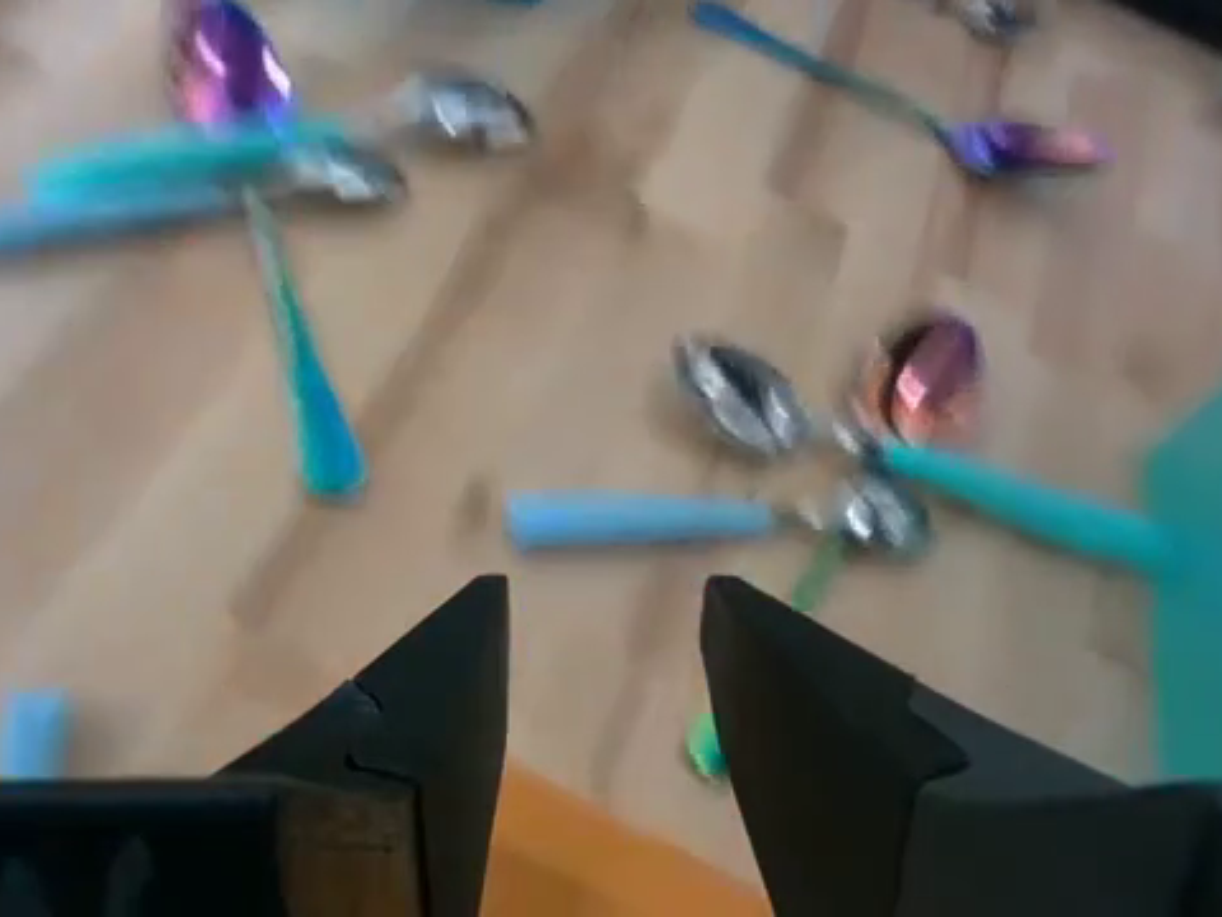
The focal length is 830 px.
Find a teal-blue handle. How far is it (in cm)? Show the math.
Location: (184, 154)
Endpoints: (35, 170), (342, 140)
Span in the image = √((342 − 35)² + (170 − 140)²) = 308 px
Physical span ≈ 10.6 cm
Depth = focal length × physical span / span in the image = 830 × 10.6 / 308 = 28.6 cm
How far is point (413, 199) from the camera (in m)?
0.320
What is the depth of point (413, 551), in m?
0.258
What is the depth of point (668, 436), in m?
0.294
